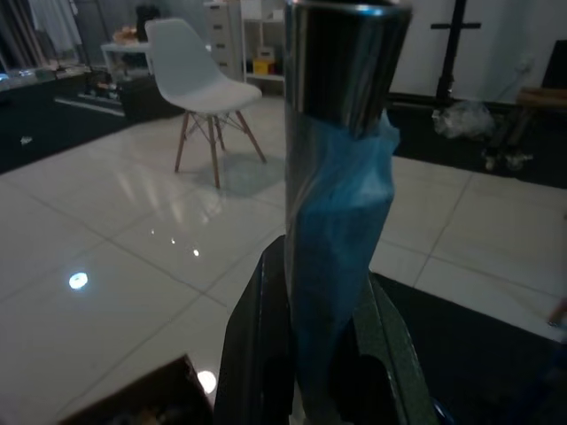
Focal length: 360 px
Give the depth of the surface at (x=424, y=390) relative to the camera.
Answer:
Approx. 0.061 m.
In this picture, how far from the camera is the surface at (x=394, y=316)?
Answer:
Approx. 0.072 m.
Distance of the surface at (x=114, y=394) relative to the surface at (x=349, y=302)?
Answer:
Approx. 0.741 m.
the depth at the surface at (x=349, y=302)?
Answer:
Approx. 0.061 m.
